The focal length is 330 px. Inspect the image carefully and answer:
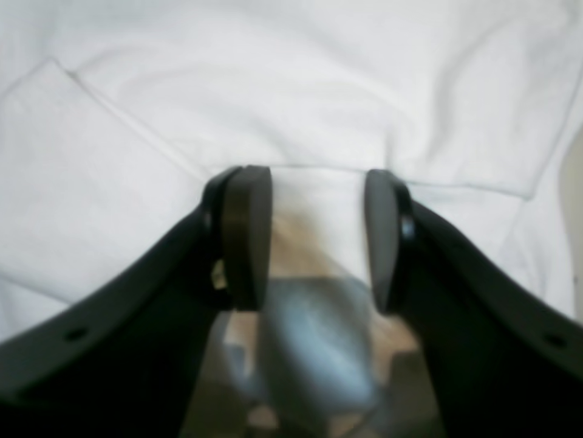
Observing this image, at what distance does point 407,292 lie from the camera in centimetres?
8.9

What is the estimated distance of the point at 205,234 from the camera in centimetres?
8.7

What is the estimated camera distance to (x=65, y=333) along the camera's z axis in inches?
2.32

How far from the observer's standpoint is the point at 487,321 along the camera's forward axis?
0.059 metres

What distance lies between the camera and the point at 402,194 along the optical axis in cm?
8.7

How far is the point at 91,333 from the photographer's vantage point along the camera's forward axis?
0.194 ft

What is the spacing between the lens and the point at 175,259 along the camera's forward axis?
7.8 centimetres

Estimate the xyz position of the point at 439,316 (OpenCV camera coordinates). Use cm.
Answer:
(3.5, 2.3, 7.6)

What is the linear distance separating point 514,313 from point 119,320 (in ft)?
0.233

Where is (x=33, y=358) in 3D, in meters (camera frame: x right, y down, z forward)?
(-0.039, 0.021, 0.053)

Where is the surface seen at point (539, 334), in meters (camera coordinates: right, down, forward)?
(0.041, 0.019, 0.052)

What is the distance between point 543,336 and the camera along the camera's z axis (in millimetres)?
52

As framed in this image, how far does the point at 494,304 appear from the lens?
0.059 m
